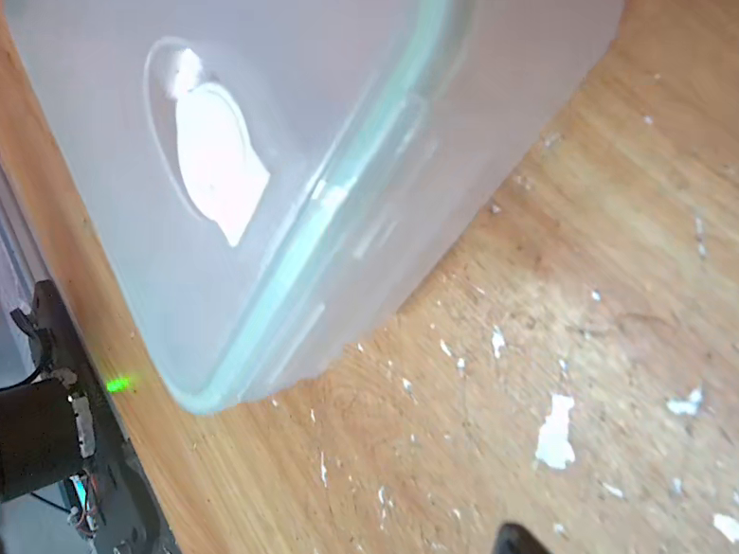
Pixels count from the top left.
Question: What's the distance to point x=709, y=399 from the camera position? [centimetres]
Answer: 15.4

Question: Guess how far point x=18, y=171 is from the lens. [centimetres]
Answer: 47.1

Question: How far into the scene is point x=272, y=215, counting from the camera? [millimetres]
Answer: 125

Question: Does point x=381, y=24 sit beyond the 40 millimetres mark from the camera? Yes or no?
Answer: yes

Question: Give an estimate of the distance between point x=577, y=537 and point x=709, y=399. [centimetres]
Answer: 5.1

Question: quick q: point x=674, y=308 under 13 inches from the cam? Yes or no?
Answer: yes

